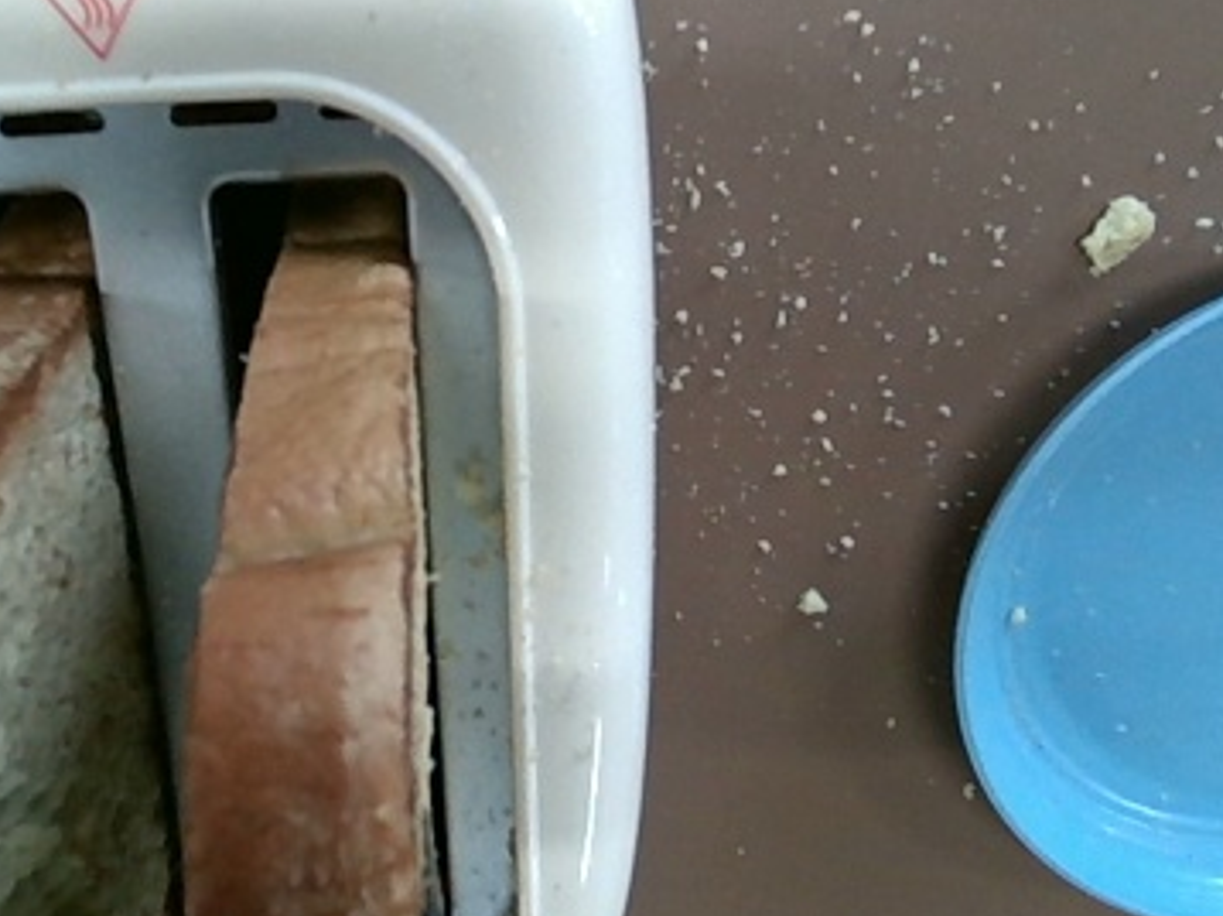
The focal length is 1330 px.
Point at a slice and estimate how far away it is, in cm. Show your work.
Location: (312, 654)
Edge pixels: (193, 680), (425, 680)
Span in pixels = 425 - 193 = 232 px
Physical span ≈ 2.0 cm
Depth = focal length × physical span / span in pixels = 1330 × 2.0 / 232 = 11.5 cm
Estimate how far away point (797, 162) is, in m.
0.322
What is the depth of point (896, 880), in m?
0.394
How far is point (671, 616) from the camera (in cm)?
36.6
